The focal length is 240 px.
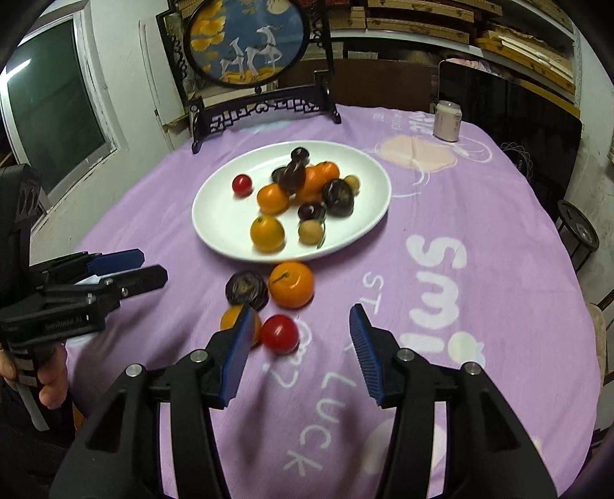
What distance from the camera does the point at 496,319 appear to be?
0.536 feet

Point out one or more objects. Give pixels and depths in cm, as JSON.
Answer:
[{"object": "white plate", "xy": [215, 227], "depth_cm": 28.2}, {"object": "lilac tablecloth", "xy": [480, 238], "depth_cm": 23.0}]

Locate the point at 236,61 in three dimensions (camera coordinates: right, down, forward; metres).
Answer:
(-0.164, -0.465, 0.423)

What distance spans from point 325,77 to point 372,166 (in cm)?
38.3

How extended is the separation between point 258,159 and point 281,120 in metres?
0.302

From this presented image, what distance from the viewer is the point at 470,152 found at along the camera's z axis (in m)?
0.376

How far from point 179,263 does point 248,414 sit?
195 mm

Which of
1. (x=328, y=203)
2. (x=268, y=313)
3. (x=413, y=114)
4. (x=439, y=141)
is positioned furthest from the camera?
(x=413, y=114)

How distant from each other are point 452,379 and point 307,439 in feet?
0.402

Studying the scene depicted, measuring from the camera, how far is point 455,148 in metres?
0.392

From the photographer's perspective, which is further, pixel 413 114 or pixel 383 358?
pixel 413 114

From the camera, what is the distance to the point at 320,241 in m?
0.245

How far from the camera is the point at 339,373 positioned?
0.166m

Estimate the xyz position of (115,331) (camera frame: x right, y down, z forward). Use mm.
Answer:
(-223, 94, 201)

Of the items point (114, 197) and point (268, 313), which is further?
point (114, 197)

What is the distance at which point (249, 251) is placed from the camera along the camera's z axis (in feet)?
0.830

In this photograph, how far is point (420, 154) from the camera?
376 mm

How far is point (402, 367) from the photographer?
70 millimetres
